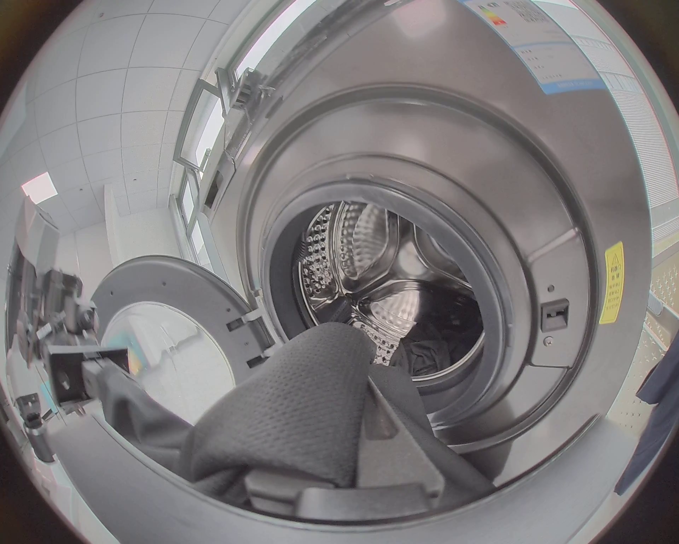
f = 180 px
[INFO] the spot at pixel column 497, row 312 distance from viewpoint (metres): 0.103
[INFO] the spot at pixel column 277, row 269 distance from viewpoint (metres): 0.272
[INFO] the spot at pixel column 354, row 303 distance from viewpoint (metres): 0.576
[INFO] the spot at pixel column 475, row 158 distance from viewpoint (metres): 0.086
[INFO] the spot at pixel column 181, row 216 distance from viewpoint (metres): 2.836
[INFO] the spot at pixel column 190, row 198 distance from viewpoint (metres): 2.448
